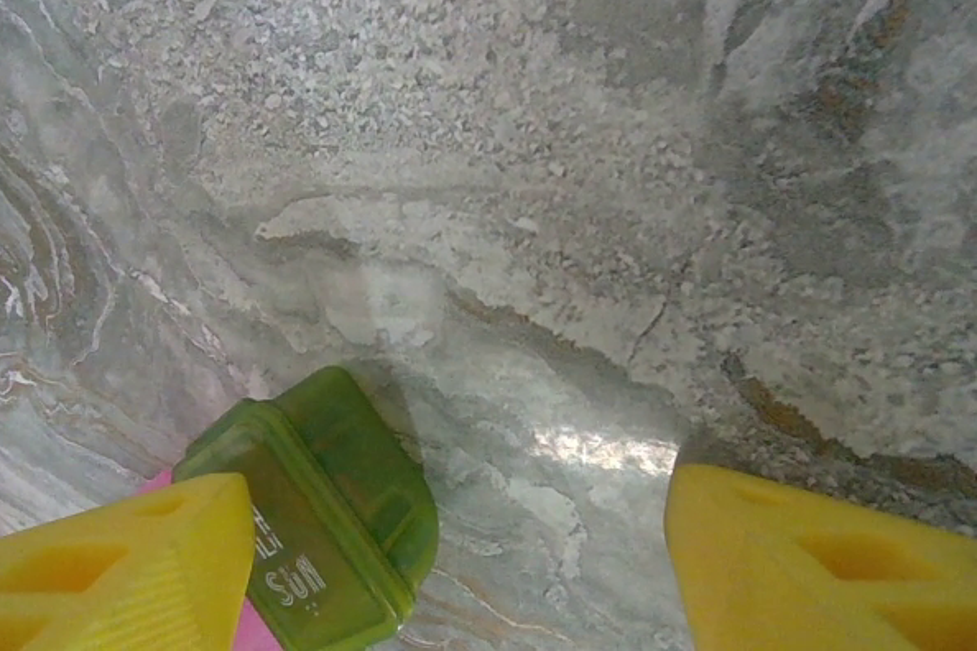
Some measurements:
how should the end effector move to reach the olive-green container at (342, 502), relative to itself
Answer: Left 0.7 inches, down 0.2 inches, forward 0.2 inches.
